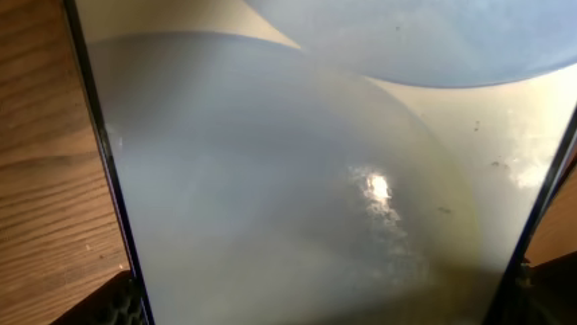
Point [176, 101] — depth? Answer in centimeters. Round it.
6 centimetres or so.
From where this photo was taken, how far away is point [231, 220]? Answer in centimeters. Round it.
The depth is 8 centimetres.
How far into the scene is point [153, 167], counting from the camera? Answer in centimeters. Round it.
Point [153, 167] sits about 7 centimetres away.
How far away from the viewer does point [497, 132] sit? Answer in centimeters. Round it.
7 centimetres.
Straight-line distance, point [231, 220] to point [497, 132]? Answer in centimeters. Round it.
About 5 centimetres, straight-line.
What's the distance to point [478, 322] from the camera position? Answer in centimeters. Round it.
I'd say 9 centimetres.
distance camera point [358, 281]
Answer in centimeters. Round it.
It's 9 centimetres away.
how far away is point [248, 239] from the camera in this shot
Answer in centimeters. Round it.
Looks like 8 centimetres.
